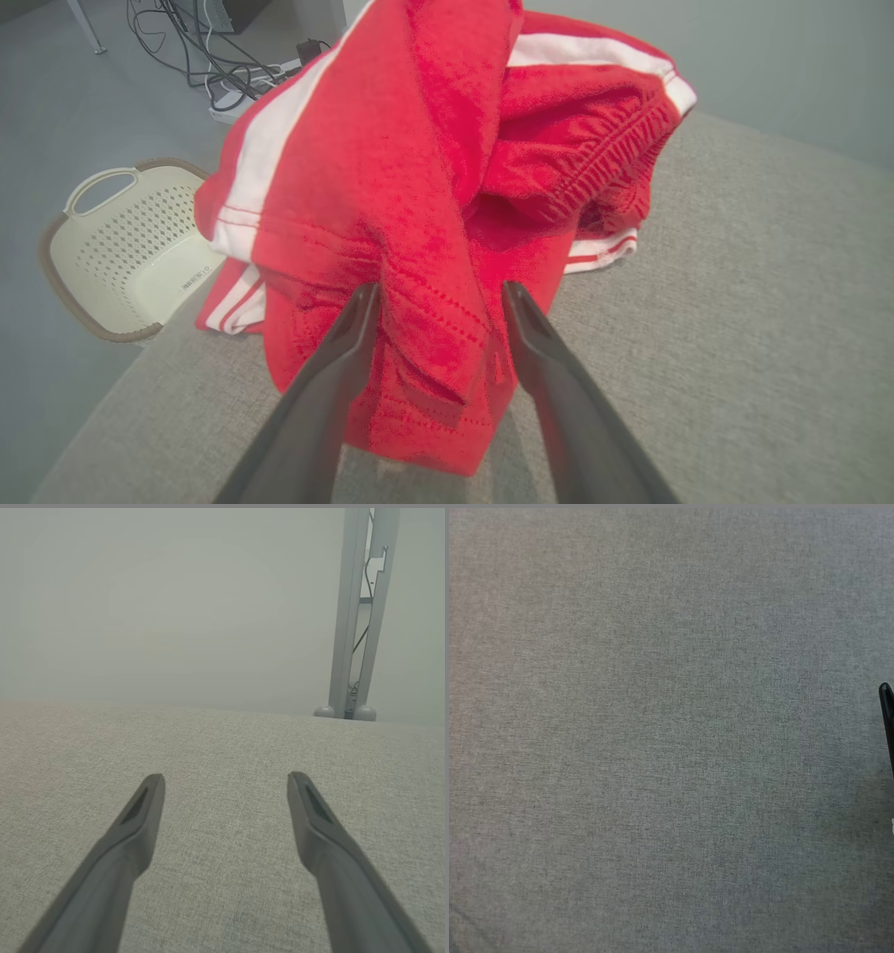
What distance is the spot at 200,403 from the camera at? -> 5.7 in
How far into the scene is the spot at 156,204, counting from the camera? -> 21.5 in
Which is closest to the camera between the spot at 731,231 and the spot at 537,79? -> the spot at 537,79
Does the spot at 679,218 or the spot at 559,55 sit farther from the camera? -> the spot at 679,218
